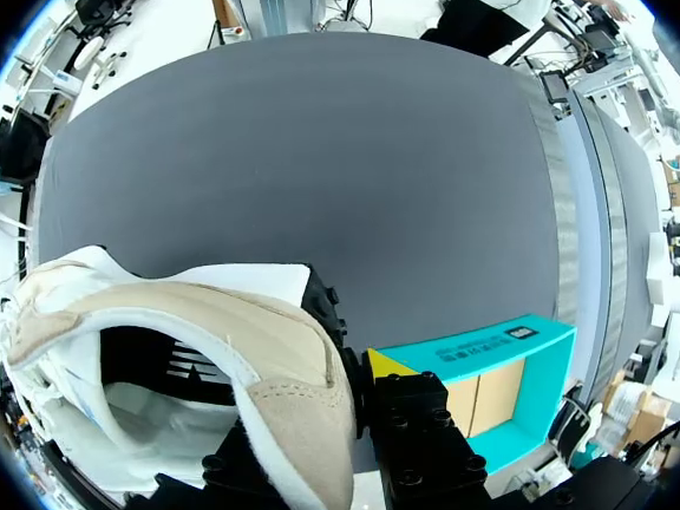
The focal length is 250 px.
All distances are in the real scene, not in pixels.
Prompt: How far is it from the spot at pixel [378, 129] over to the spot at pixel [529, 351]?
Response: about 446 mm

Prompt: So how far away from us is the spot at pixel [427, 131] in this picture?
Response: about 405 mm

Prompt: How long would a straight line from the spot at pixel [427, 131] to the spot at pixel [515, 121] be?
Response: about 274 mm

